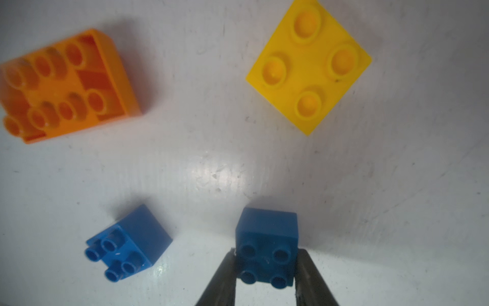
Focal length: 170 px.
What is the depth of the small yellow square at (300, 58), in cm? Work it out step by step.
Actual size ≈ 3.2 cm
Opposite edges: (273, 34), (343, 95)
Size in pixels = √((343 − 273)² + (95 − 34)²) = 93 px
Distance from the camera = focal length × actual size / size in pixels = 170 × 3.2 / 93 = 5.8 cm
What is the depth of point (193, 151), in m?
0.090
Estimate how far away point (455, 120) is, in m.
0.070
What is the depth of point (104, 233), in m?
0.094
